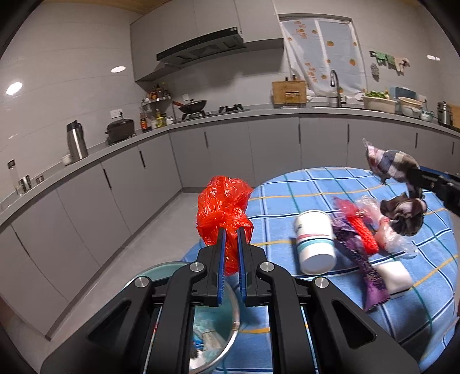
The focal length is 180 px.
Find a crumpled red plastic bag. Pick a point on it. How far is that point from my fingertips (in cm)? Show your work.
Where the fingertips would meet: at (230, 235), depth ≈ 13.1 cm
Crumpled red plastic bag: at (222, 206), depth ≈ 14.8 cm
Ahead = object depth - fingertip depth = 14.8 - 13.1 = 1.7 cm
Right of the fingertips ≈ -0.6 cm
Down from the fingertips ≈ -2.0 cm
Straight-line distance = √(ahead² + right² + down²) = √(1.7² + (-0.6)² + (-2.0)²) = 2.7 cm
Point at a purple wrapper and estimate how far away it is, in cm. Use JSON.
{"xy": [358, 259], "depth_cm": 21.4}
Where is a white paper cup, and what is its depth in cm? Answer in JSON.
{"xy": [315, 241], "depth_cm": 21.9}
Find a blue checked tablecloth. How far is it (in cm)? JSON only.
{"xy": [302, 184], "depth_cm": 47.8}
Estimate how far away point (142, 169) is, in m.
1.371
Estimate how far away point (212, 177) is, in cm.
177.6
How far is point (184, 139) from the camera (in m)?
1.666
